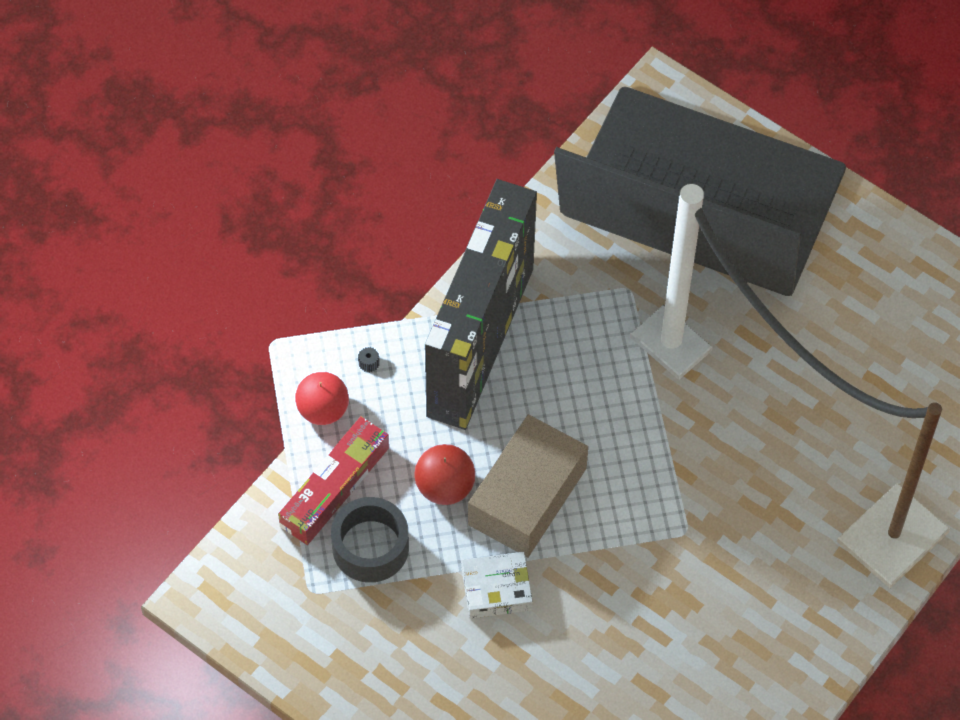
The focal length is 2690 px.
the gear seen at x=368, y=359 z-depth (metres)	3.64
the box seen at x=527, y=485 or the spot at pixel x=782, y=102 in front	box seen at x=527, y=485
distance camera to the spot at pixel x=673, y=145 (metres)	3.82
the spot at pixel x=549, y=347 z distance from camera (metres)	3.67
